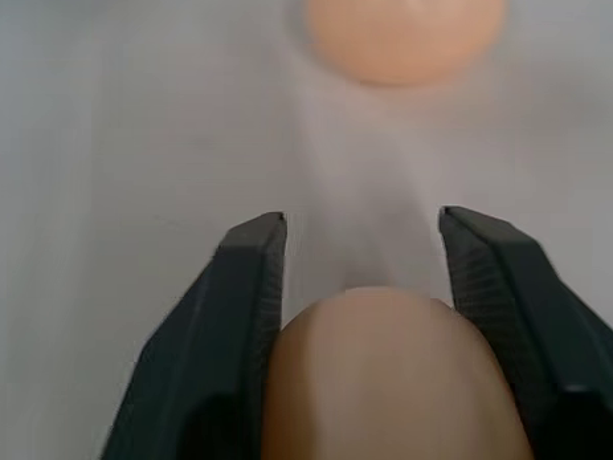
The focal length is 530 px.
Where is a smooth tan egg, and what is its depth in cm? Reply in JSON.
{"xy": [405, 0], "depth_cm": 12.2}
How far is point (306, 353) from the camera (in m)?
0.072
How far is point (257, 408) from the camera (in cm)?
6.3
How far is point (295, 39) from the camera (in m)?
0.157
